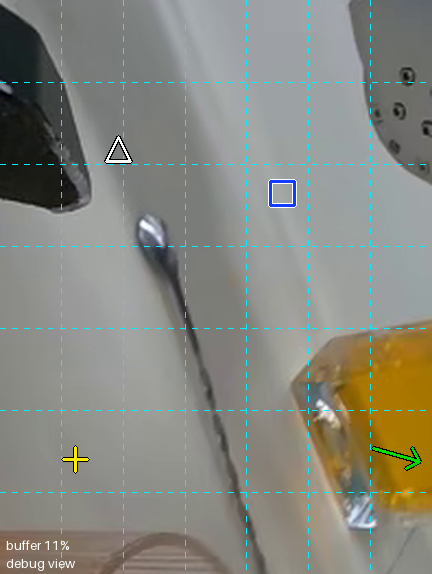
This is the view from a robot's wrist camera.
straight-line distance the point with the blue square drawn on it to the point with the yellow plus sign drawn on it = 19.5 centimetres
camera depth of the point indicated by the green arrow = 40.9 centimetres
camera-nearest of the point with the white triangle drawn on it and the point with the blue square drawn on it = the point with the white triangle drawn on it
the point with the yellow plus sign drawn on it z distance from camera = 30.6 centimetres
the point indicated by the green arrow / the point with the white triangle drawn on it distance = 20.0 centimetres
